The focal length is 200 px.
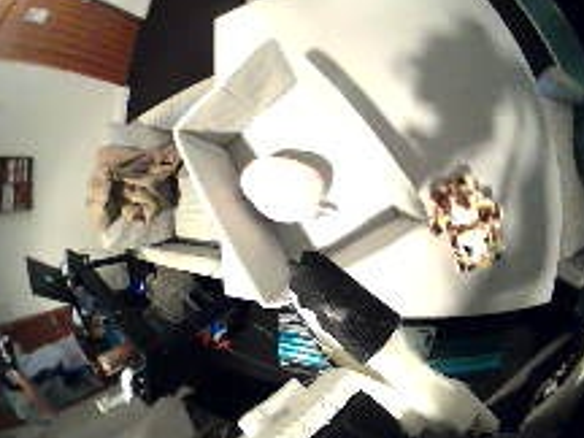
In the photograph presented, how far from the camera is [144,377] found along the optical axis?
1.638 ft

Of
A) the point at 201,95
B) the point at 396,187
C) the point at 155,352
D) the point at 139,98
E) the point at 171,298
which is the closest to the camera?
the point at 396,187

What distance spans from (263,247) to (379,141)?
23.8cm

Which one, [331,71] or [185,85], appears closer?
[331,71]

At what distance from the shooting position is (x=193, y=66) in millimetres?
1367

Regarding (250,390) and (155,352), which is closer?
(155,352)

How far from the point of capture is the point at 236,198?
13.91 inches

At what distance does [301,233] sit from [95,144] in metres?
2.536

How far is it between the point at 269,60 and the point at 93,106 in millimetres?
2591

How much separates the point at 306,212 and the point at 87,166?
249.0cm

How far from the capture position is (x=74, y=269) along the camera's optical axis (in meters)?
0.740

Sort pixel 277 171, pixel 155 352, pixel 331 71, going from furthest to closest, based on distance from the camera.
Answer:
pixel 155 352, pixel 331 71, pixel 277 171

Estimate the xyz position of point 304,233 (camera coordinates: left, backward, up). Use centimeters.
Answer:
(-2.4, -39.4, -2.8)

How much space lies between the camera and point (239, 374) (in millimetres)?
1276

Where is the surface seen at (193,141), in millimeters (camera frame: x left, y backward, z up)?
(171, -319, 140)

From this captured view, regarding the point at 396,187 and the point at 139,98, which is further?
the point at 139,98

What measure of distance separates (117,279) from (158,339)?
1.953 m

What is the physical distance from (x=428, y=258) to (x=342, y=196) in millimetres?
194

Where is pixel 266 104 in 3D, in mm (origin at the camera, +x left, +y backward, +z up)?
(44, -373, 231)

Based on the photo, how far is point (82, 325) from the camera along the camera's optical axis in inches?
25.96

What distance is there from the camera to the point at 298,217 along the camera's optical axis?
31.7 cm

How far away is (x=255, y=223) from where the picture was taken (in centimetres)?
36.5

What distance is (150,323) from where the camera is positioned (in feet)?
3.284
